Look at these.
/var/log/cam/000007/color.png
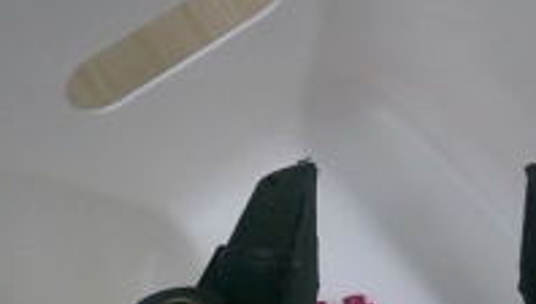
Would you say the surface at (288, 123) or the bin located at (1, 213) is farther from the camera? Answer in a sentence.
Between the surface at (288, 123) and the bin located at (1, 213), the object deeper in the scene is the surface at (288, 123).
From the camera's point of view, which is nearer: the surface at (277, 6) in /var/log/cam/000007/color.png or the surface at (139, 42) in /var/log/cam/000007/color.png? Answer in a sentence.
In the depth comparison of the surface at (277, 6) in /var/log/cam/000007/color.png and the surface at (139, 42) in /var/log/cam/000007/color.png, the closer one is the surface at (277, 6) in /var/log/cam/000007/color.png.
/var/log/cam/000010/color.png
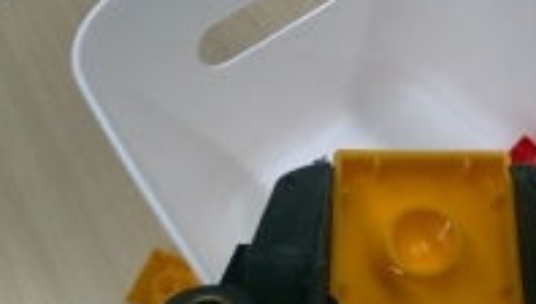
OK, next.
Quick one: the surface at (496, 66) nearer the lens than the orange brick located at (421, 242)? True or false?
false
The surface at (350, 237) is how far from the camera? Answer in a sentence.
The surface at (350, 237) sits 3 inches from the camera.
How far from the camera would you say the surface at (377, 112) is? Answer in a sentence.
The depth at the surface at (377, 112) is 14 inches.
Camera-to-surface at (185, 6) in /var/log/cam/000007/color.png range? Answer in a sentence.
The z-distance from the camera to the surface at (185, 6) in /var/log/cam/000007/color.png is 14 inches.
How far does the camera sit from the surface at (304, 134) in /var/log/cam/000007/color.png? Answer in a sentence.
The camera is separated from the surface at (304, 134) in /var/log/cam/000007/color.png by 11 inches.
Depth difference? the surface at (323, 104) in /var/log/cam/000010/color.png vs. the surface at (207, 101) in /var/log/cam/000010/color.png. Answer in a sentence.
Compared with the surface at (207, 101) in /var/log/cam/000010/color.png, the surface at (323, 104) in /var/log/cam/000010/color.png is farther from the lens by 2 inches.
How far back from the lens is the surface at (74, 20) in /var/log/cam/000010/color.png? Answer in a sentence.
From where the picture was taken, the surface at (74, 20) in /var/log/cam/000010/color.png is about 18 inches away.
